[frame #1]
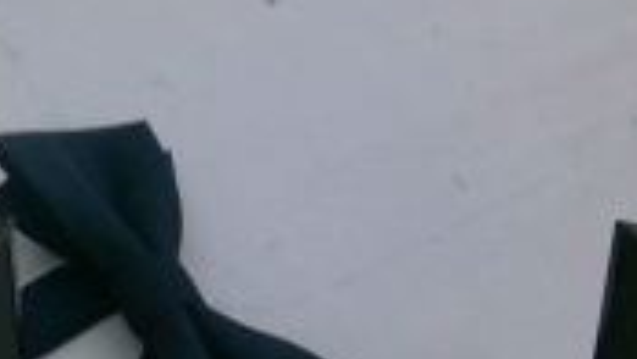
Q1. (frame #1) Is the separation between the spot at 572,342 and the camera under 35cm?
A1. yes

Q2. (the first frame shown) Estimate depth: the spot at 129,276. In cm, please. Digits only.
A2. 18.0

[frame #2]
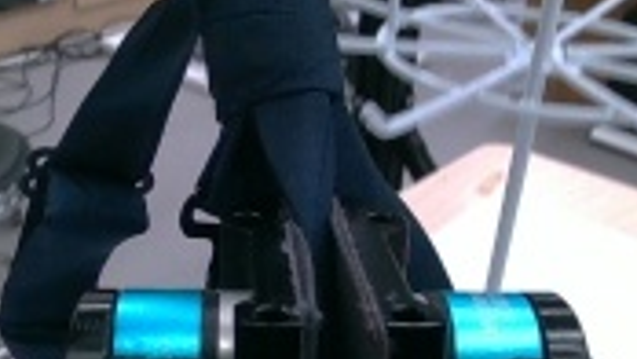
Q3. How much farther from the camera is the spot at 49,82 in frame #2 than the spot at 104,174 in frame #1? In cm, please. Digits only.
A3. 228.9

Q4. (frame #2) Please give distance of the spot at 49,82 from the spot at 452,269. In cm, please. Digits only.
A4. 222.6

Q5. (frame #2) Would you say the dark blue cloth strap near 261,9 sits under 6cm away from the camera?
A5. no

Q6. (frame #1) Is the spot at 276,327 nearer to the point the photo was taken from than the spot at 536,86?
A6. yes

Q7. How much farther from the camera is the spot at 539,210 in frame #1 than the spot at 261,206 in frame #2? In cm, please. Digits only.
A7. 11.5

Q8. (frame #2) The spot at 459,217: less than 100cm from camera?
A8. yes

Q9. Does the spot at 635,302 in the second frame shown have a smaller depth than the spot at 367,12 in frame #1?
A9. no

